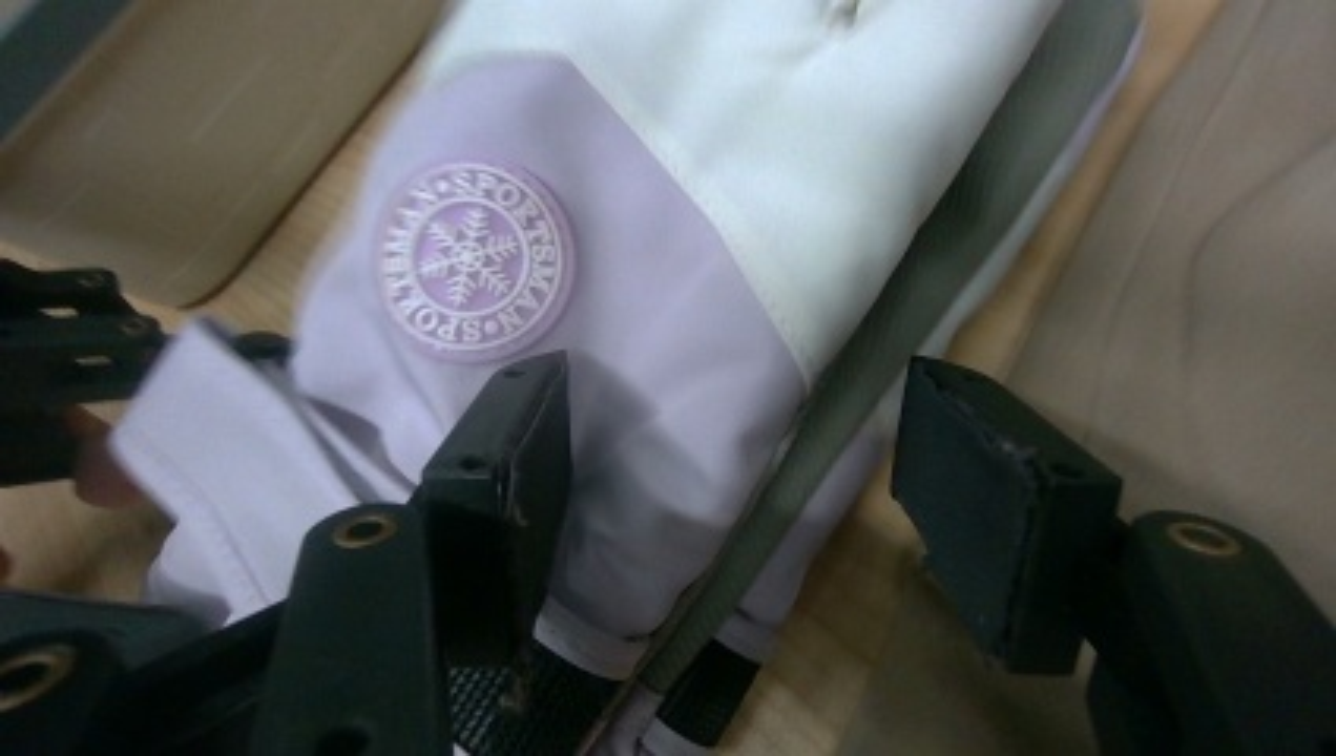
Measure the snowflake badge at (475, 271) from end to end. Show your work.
True span ≈ 3.2 cm
Edge pixels: (475, 165), (475, 360)
Apparent span = 360 − 165 = 195 px
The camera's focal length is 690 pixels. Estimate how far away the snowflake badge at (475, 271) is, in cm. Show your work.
Depth = focal length × true span ÷ apparent span = 690 × 3.2 ÷ 195 = 11.3 cm
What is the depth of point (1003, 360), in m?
0.130
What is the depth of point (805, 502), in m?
0.119
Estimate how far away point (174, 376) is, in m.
0.137
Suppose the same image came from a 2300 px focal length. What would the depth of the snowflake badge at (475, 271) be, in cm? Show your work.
Depth = focal length × true span ÷ apparent span = 2300 × 3.2 ÷ 195 = 37.7 cm
